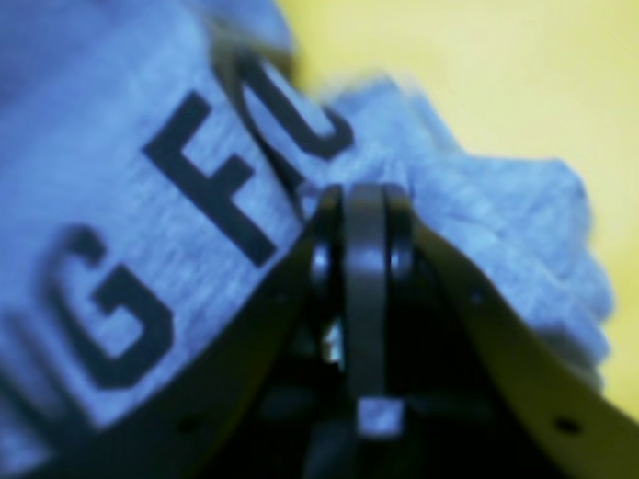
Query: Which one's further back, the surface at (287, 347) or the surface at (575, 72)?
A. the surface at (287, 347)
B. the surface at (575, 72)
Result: B
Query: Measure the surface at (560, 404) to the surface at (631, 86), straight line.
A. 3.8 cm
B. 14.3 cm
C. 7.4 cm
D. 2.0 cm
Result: B
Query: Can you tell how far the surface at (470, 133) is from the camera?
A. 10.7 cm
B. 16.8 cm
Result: B
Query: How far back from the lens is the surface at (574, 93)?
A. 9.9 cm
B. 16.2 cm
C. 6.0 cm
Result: B
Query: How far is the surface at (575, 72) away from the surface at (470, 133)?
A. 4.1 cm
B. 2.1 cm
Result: A
